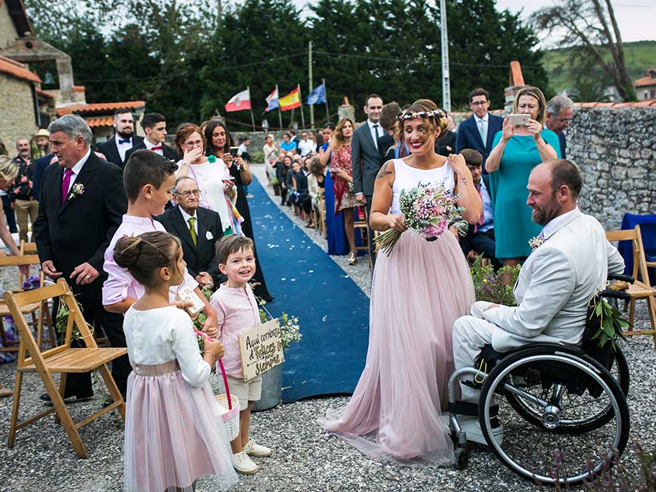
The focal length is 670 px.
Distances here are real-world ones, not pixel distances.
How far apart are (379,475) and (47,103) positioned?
28.3m

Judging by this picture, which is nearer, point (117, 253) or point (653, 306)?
point (117, 253)

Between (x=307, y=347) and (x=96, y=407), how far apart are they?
1.95 m

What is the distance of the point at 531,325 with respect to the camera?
3.55m

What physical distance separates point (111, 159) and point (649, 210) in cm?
676

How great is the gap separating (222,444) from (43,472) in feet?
5.38

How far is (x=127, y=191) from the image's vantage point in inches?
156

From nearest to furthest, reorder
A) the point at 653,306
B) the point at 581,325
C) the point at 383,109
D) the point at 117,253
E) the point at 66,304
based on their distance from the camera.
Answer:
1. the point at 117,253
2. the point at 581,325
3. the point at 66,304
4. the point at 653,306
5. the point at 383,109

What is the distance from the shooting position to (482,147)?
7.78 meters

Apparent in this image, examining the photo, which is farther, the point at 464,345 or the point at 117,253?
the point at 464,345

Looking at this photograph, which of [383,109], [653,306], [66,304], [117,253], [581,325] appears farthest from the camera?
[383,109]

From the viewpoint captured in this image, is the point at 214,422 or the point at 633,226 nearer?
the point at 214,422

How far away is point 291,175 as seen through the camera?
17.8m

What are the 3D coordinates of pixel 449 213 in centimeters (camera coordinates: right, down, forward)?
(70, -19, 391)

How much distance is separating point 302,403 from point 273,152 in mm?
19389

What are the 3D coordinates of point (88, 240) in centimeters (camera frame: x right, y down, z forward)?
(-174, -4, 487)

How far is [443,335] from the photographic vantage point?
4154 millimetres

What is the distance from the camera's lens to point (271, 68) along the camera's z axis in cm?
4608

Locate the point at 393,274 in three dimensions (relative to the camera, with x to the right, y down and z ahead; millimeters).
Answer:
(405, 174, 4173)

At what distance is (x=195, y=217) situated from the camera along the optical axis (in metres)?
5.45

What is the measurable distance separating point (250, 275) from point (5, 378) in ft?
10.3

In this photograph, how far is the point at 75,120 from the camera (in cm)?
483

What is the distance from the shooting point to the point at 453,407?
3845 millimetres
